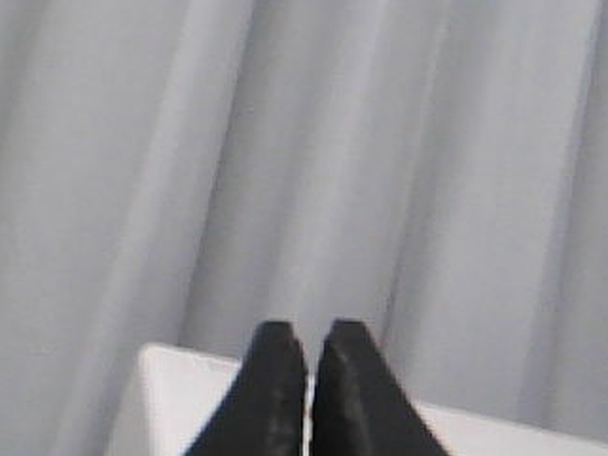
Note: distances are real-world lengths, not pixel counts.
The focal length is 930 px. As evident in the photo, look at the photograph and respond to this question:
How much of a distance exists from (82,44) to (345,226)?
0.732 feet

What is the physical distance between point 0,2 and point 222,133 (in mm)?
168

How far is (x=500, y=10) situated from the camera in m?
0.680

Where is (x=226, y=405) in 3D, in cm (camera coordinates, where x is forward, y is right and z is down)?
(9.3, -0.7, 1.7)

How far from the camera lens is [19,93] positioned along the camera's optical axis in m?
0.616

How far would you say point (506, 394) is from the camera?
0.697 m

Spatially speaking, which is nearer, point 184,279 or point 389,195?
point 184,279

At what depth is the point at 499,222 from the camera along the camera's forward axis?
0.688 meters

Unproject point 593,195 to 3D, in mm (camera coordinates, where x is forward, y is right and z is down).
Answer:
(732, 227, -25)

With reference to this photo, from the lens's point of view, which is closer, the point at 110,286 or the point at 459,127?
the point at 110,286

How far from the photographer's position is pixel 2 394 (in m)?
0.621

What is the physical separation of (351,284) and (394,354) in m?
0.063

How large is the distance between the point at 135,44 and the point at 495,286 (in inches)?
12.24

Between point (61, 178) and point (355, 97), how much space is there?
0.209 meters

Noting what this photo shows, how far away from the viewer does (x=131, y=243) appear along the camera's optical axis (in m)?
0.621

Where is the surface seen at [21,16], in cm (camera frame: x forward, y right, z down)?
(61.0, -18.7, -14.0)

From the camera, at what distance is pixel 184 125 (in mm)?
623

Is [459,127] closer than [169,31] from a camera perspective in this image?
No

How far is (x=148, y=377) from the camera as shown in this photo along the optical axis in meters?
0.468

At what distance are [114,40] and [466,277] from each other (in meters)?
0.302

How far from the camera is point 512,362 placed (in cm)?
69.6
